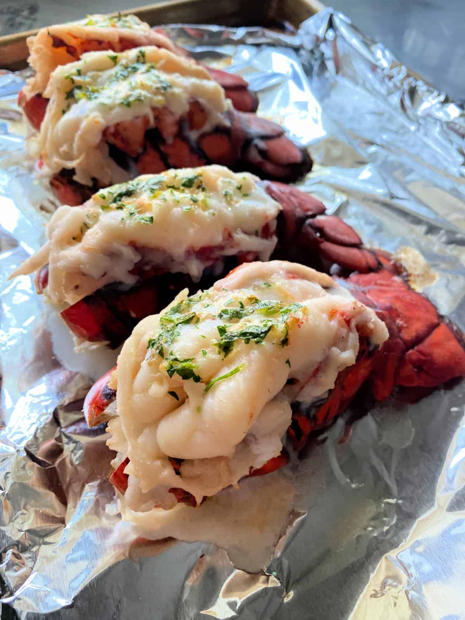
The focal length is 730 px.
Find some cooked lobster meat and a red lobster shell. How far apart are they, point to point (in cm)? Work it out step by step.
Cooked lobster meat: at (174, 242), depth ≈ 21.9 cm
Red lobster shell: at (165, 285), depth ≈ 23.4 cm
Offset across the image ≈ 1.3 cm
Depth offset = 23.4 - 21.9 = 1.5 cm
Total distance = sqrt(offset across the image^2 + depth offset^2) = sqrt(1.3^2 + 1.5^2) = 2.0 cm
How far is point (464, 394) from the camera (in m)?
0.23
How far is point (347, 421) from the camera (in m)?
0.23
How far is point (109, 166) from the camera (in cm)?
26.6
